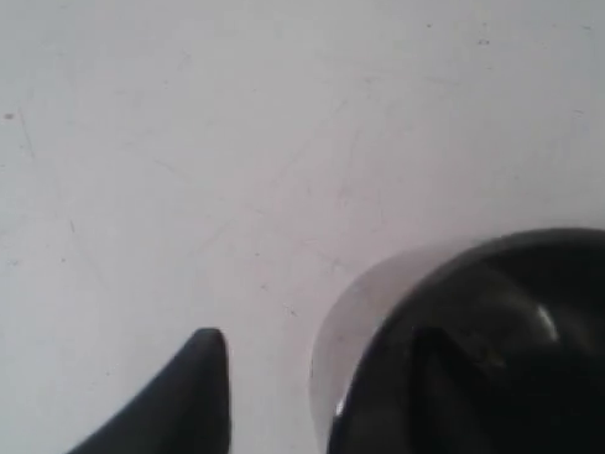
the surface at column 376, row 142 camera distance	18.0 centimeters.
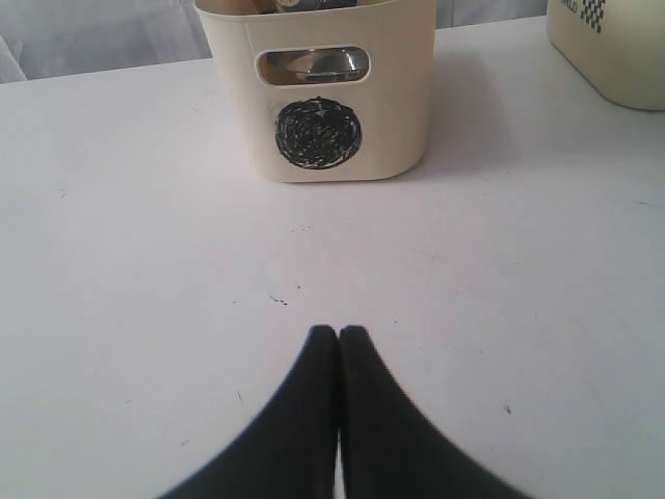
the surface at column 450, row 211 camera distance	38.5 centimeters.
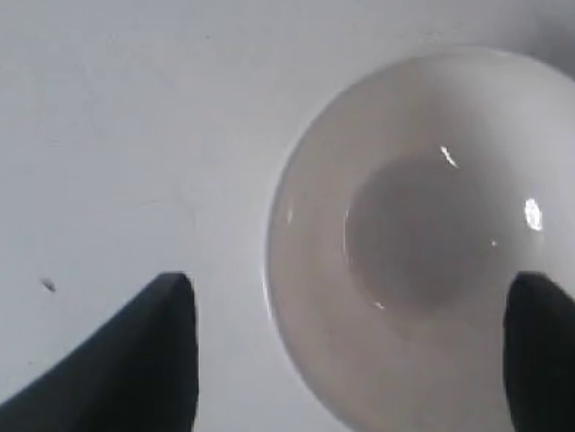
the surface at column 135, row 405 camera distance	9.1 centimeters.
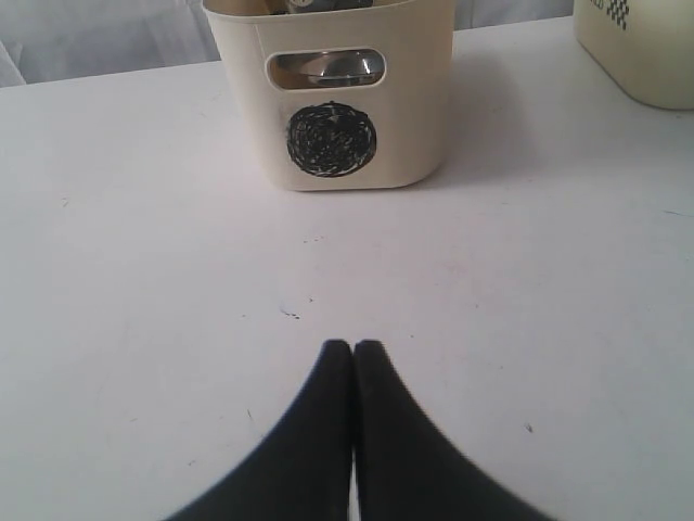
the surface at column 227, row 185 camera distance	46.0 centimeters.
